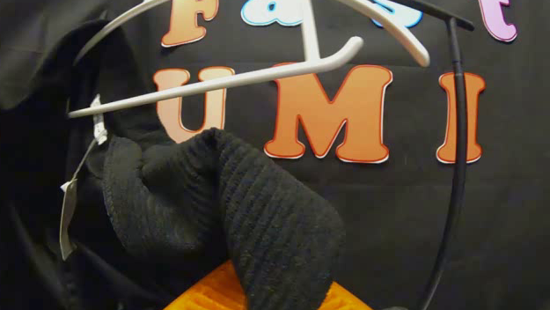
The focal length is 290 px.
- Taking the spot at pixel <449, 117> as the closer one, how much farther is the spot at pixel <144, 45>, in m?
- 0.276 m.
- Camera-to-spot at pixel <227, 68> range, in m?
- 0.867 m.
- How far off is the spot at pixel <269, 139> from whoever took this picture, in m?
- 0.805 m.
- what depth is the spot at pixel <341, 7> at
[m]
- 0.762 m.
